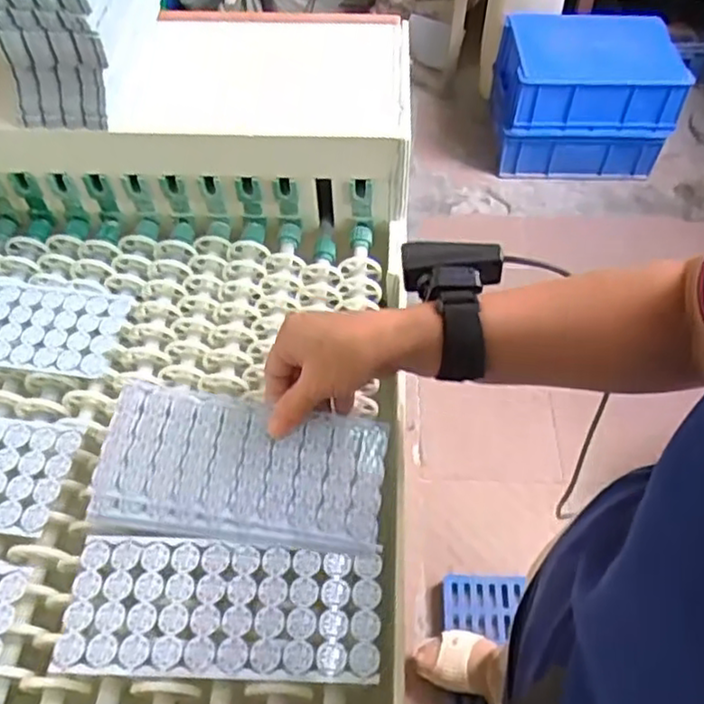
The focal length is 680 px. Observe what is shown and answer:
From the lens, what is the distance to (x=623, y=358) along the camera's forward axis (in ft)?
1.469

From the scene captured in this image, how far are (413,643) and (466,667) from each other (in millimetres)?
132

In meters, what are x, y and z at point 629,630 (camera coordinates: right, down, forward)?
(0.115, 0.114, 0.289)

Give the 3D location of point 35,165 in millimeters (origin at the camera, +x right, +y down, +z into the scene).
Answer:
(-293, -173, 632)

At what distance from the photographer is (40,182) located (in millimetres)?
649

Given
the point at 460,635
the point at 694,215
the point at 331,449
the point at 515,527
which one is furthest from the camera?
the point at 694,215

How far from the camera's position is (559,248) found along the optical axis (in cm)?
208.2

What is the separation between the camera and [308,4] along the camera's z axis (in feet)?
7.251

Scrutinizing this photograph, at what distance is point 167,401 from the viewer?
515 millimetres

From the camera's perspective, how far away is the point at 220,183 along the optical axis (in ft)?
2.101

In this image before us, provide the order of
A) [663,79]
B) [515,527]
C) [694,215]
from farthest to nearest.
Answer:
[694,215] > [663,79] > [515,527]

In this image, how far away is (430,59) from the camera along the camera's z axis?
217.7cm

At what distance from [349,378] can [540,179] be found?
5.468ft

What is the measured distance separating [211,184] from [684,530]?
51.7 centimetres

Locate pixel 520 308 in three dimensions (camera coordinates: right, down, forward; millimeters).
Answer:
(111, -29, 445)

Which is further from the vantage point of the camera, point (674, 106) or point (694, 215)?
point (694, 215)

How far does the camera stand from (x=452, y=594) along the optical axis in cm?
135.6

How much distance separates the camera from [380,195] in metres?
0.644

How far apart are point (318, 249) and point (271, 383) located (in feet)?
0.593

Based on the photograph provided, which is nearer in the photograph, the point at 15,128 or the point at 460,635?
the point at 15,128

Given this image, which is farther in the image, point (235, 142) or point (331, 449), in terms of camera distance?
point (235, 142)

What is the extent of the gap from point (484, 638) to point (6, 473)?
1.001 m

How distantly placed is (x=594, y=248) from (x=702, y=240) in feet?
1.031
